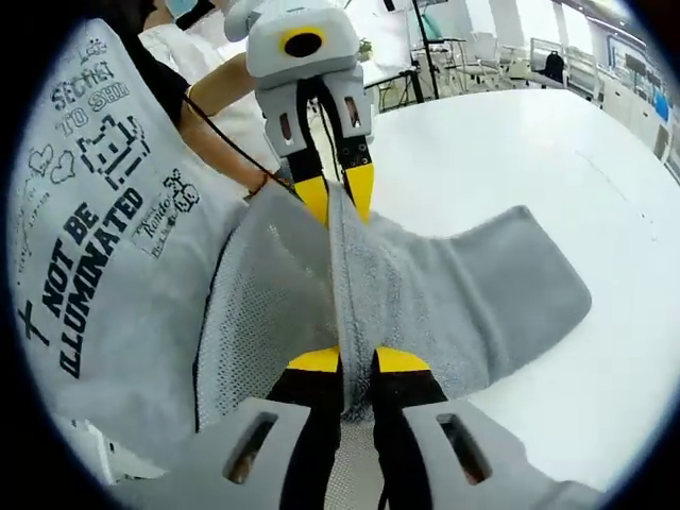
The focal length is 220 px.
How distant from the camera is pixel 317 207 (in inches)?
6.12

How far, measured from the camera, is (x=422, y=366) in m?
0.084

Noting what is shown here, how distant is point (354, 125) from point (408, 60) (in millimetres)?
707

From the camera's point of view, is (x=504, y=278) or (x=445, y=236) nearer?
(x=504, y=278)

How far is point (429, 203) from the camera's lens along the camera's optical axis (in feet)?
1.166

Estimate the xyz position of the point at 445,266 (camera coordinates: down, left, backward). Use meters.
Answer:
(0.021, -0.113, -0.255)

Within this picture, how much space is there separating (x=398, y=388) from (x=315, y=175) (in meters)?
0.139

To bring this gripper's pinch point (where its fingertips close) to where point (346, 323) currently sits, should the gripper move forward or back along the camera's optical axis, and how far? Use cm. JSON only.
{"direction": "back", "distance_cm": 2.3}

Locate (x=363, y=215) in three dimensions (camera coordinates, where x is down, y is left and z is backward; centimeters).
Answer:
(-2.4, -0.9, -16.1)

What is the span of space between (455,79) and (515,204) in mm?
3212

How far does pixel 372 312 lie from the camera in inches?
4.69

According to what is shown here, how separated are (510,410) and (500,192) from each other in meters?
0.327

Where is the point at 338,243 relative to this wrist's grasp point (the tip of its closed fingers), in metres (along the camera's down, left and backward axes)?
(-0.058, 0.019, -0.003)

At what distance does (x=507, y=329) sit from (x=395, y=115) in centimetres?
66.4

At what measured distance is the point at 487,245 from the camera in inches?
10.06

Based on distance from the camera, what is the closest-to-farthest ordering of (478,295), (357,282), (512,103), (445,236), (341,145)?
(357,282) → (341,145) → (478,295) → (445,236) → (512,103)

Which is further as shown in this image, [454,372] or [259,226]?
[259,226]

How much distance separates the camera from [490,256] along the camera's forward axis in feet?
0.809

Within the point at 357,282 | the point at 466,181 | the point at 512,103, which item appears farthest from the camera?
the point at 512,103

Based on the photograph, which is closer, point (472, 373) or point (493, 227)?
point (472, 373)

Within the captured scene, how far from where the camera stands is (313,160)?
0.152 meters

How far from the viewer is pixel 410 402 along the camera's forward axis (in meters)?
0.061

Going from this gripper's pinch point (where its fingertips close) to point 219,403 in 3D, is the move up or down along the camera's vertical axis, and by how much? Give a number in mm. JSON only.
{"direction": "down", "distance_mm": 62}

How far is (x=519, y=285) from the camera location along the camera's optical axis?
0.214 m

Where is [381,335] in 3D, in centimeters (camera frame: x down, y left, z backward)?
(4.9, -1.7, -11.9)

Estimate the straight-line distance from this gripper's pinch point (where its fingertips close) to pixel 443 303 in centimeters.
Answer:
12.7

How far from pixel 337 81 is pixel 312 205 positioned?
0.327 ft
